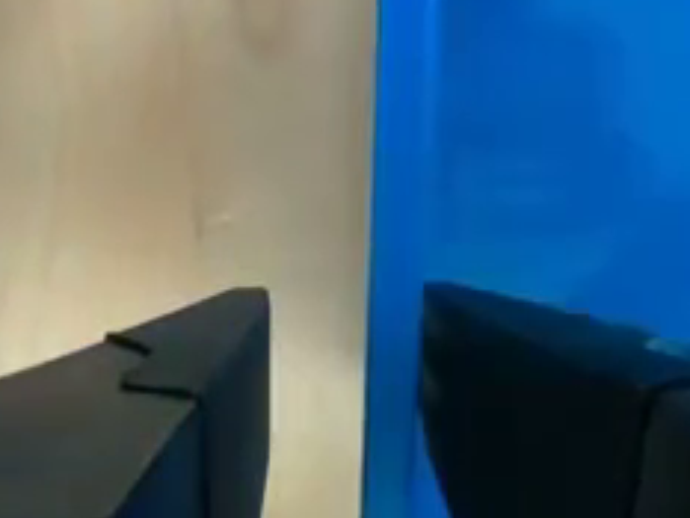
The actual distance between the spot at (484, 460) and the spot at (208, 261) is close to 7.1 centimeters.
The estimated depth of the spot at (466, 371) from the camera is 8.5 centimeters.
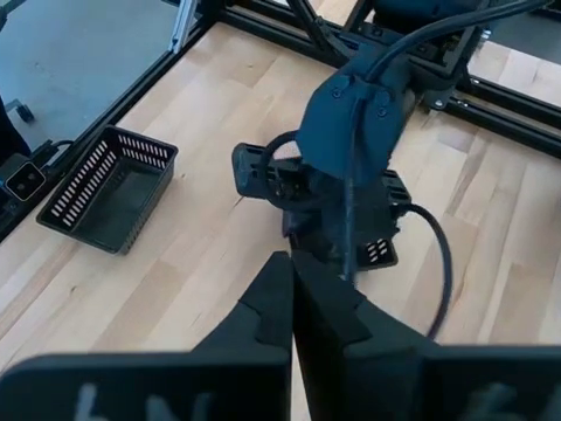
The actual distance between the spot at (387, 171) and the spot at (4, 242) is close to 47.4 centimeters.
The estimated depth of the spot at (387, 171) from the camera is 39.7 centimeters.
